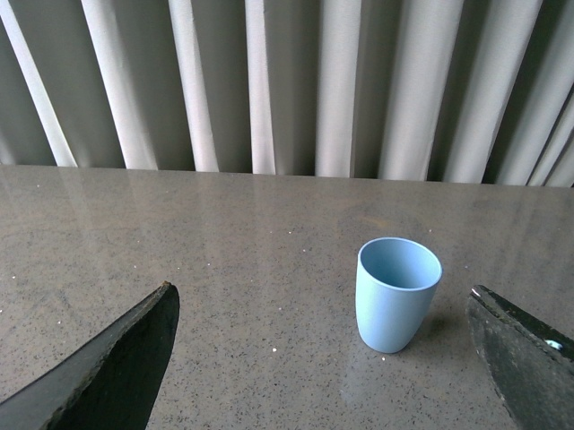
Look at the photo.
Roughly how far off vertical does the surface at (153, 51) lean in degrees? 5
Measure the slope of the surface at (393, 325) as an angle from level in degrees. 81
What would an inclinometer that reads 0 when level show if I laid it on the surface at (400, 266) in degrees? 84
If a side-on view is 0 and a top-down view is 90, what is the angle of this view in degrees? 31
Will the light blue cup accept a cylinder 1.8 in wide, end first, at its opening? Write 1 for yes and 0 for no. 1
